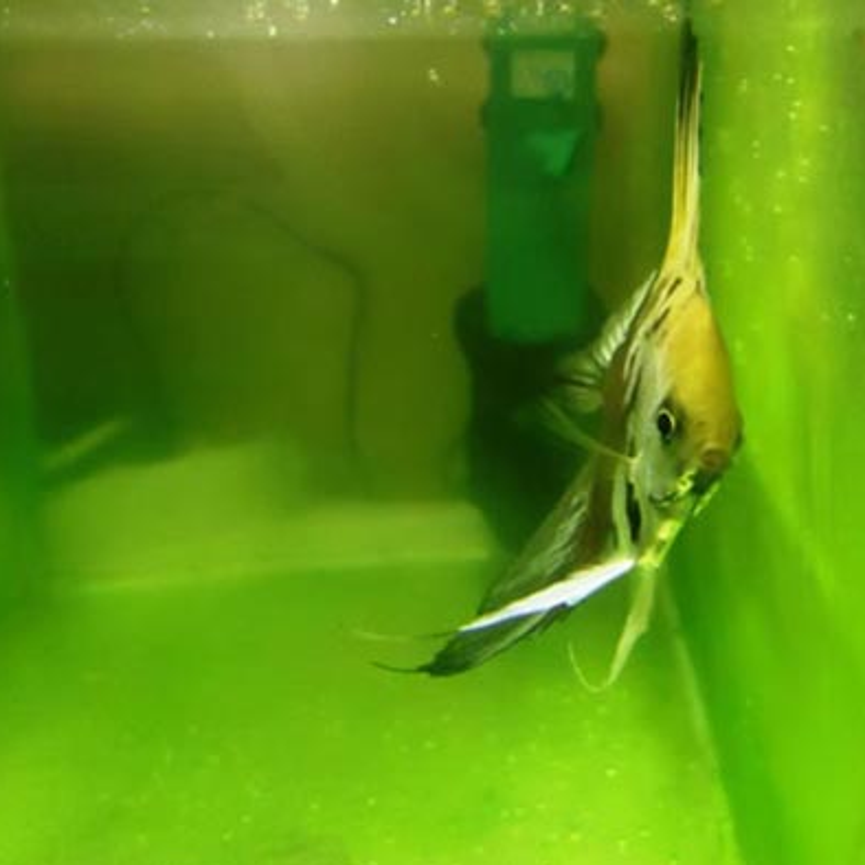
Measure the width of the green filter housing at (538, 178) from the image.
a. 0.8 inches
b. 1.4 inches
b. 1.4 inches
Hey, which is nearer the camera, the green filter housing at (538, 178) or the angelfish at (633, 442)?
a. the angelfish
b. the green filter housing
a. the angelfish
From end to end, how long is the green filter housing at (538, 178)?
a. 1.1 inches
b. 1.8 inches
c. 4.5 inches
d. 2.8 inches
c. 4.5 inches
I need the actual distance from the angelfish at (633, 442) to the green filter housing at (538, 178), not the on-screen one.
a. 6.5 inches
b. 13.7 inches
b. 13.7 inches
